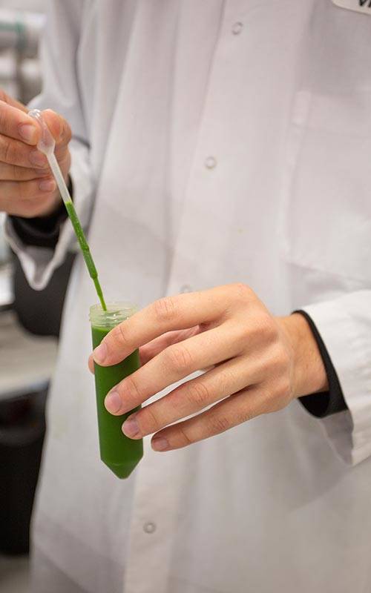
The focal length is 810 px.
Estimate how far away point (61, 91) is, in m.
0.722
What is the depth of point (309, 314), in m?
0.546
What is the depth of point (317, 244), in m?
0.602
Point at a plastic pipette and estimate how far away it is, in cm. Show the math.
Pixel: (65, 196)
Opposite edges: (34, 109), (105, 309)
Size in pixels = sqrt((105 - 34)^2 + (309 - 109)^2) = 212 px
True size: about 13.5 cm
Depth = focal length * true size / size in pixels = 810 * 13.5 / 212 = 51.6 cm
